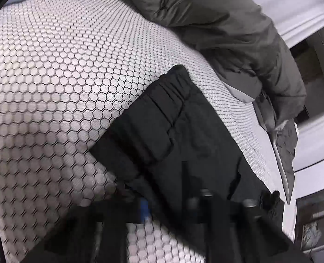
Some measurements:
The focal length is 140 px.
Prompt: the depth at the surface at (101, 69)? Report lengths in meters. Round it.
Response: Around 0.16 m.

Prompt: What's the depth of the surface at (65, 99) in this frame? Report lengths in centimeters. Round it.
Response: The surface at (65, 99) sits about 11 cm away.

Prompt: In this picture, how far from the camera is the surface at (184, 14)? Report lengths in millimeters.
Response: 288 mm, roughly.

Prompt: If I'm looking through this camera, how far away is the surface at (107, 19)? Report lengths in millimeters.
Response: Roughly 199 mm.

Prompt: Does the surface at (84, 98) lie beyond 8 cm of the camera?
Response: Yes

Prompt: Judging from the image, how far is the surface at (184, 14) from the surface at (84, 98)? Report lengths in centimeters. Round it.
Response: Around 35 cm, point to point.

